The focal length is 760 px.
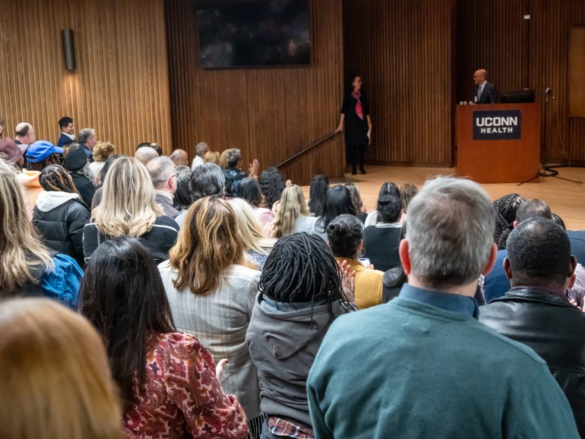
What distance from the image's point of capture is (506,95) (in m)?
10.6

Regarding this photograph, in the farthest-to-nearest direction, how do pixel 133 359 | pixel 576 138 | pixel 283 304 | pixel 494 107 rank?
pixel 576 138
pixel 494 107
pixel 283 304
pixel 133 359

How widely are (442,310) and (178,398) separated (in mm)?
787

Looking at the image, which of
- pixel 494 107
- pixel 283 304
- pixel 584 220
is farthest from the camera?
pixel 494 107

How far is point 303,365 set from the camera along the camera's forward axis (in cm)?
237

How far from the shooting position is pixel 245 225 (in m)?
3.08

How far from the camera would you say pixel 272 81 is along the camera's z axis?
11.5 metres

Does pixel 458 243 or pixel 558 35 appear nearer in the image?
pixel 458 243

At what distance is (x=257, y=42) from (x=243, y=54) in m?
0.28

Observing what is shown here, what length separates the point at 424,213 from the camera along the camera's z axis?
5.21ft

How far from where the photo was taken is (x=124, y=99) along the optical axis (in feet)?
36.3

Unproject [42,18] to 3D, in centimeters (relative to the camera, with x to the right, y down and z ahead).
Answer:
(-352, -281, 1063)

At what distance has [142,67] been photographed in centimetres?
1102

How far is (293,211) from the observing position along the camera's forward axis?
15.7 ft

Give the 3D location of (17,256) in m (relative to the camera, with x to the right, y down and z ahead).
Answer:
(-0.93, 0.12, 2.54)

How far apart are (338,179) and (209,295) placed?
8.95m

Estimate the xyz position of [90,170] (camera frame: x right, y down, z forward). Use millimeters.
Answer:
(-1679, -406, 6297)

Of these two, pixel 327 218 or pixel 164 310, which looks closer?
pixel 164 310

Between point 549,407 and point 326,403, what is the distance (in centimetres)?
47

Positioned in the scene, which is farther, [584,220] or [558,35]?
[558,35]

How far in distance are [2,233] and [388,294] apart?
1563mm

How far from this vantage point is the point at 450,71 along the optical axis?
12.3 m

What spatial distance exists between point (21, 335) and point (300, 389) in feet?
5.13
